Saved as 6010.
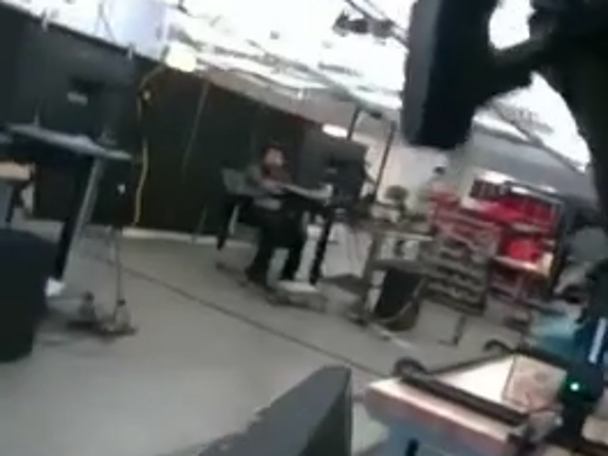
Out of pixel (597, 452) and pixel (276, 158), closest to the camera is pixel (597, 452).
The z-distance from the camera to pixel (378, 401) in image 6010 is 1.58 meters.
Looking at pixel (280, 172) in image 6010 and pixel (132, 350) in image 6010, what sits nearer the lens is pixel (132, 350) in image 6010.
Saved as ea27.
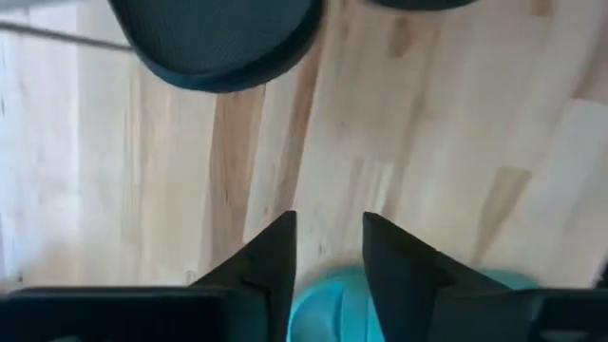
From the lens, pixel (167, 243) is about 0.33 meters away.
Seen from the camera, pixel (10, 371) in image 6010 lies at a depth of 3.53 meters.
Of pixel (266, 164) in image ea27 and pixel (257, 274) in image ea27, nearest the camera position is pixel (257, 274) in image ea27.
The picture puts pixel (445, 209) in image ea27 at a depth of 0.30 meters.
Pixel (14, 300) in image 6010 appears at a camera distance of 3.54 meters.
